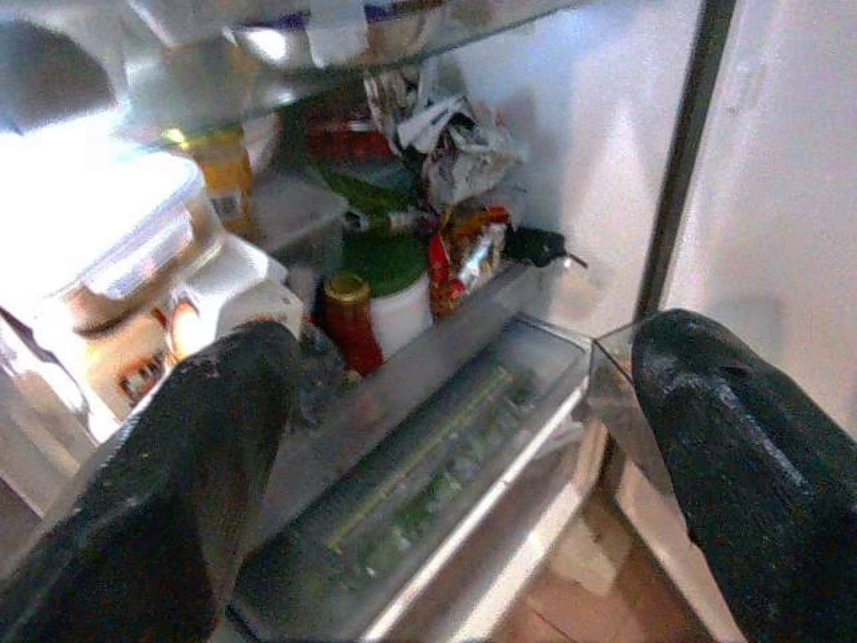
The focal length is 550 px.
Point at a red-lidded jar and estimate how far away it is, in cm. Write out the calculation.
Position in the image: (350, 315)
Opposite edges: (338, 274), (357, 371)
Size in pixels = √((357 − 338)² + (371 − 274)²) = 99 px
Physical size ≈ 9.1 cm
Distance from the camera = focal length × physical size / size in pixels = 550 × 9.1 / 99 = 50.6 cm
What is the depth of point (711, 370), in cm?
7.6
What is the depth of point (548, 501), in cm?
76.8
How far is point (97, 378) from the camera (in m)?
0.391
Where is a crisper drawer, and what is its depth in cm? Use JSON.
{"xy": [429, 470], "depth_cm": 56.0}
